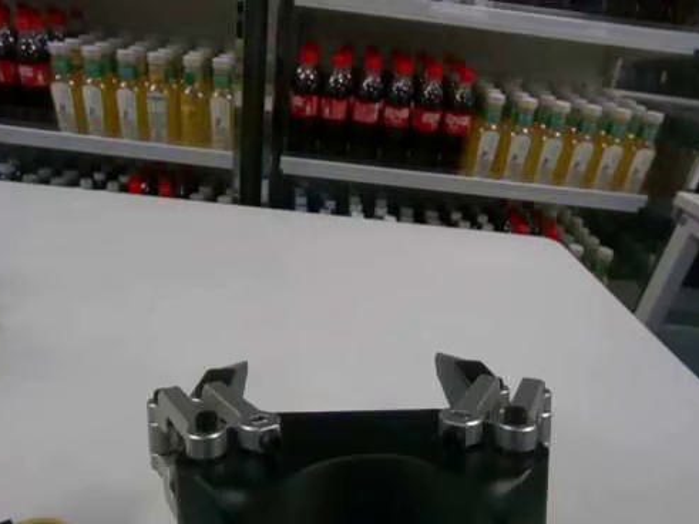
Operator: Of the two, the point at x=221, y=312 and the point at x=433, y=268, which one is farther back?
Robot: For the point at x=221, y=312 versus the point at x=433, y=268, the deeper object is the point at x=433, y=268.
Operator: I'm checking: the point at x=20, y=60 further than 0.69m from the camera? Reply YES or NO.
Robot: YES
Operator: How far does the camera sit from the point at x=595, y=229? Roughly is fine.
Robot: The distance from the camera to the point at x=595, y=229 is 1.39m.
Operator: What's the camera's distance to the point at x=172, y=184? Roughly is fine.
Robot: Measured from the camera, the point at x=172, y=184 is 1.22m away.
Operator: Next: the point at x=607, y=493 or the point at x=429, y=301, which is closer to the camera?
Robot: Between the point at x=429, y=301 and the point at x=607, y=493, the nearer to the camera turns out to be the point at x=607, y=493.
